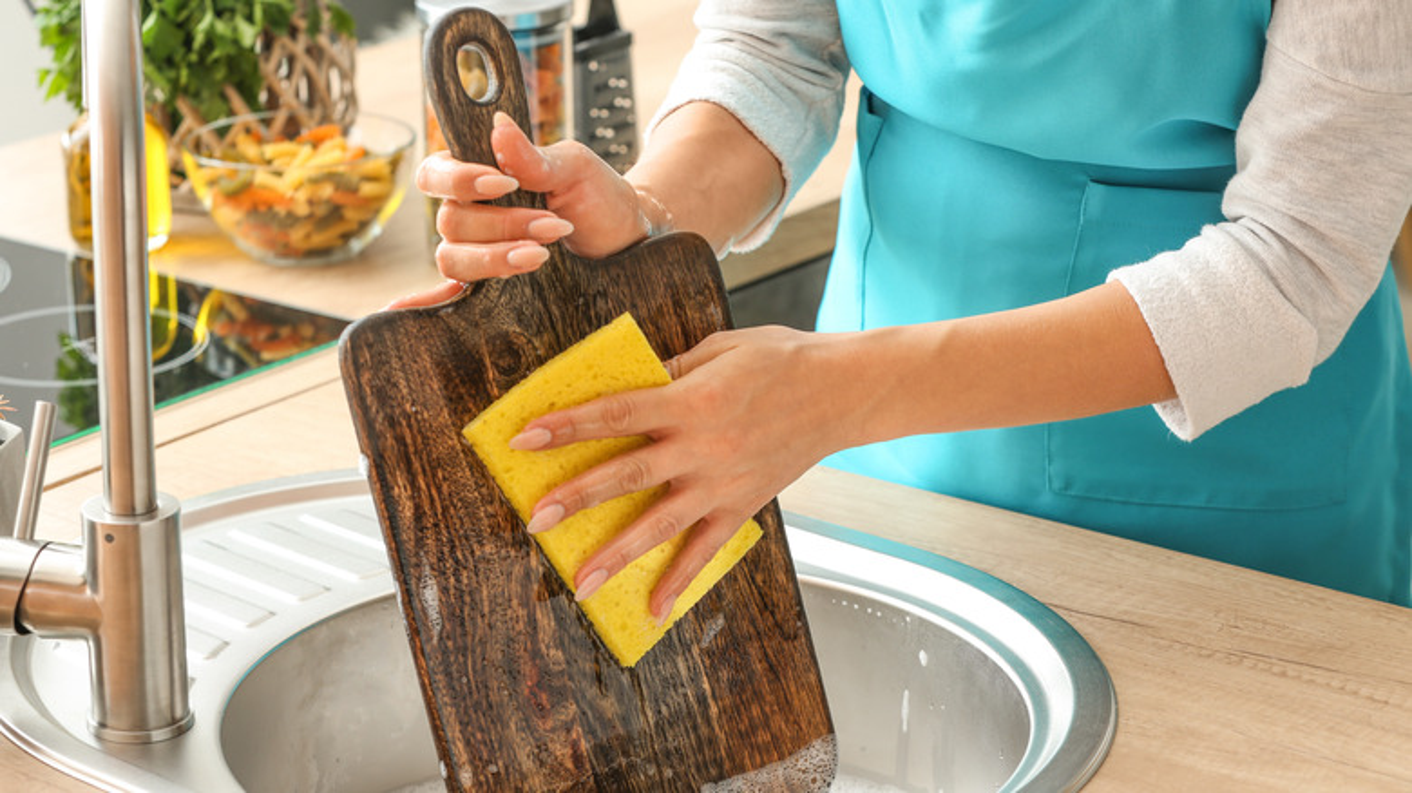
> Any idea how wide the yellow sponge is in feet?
Approximately 0.4 ft
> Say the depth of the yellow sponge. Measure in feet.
Approximately 4.2 ft
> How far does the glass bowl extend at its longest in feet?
Approximately 0.6 ft
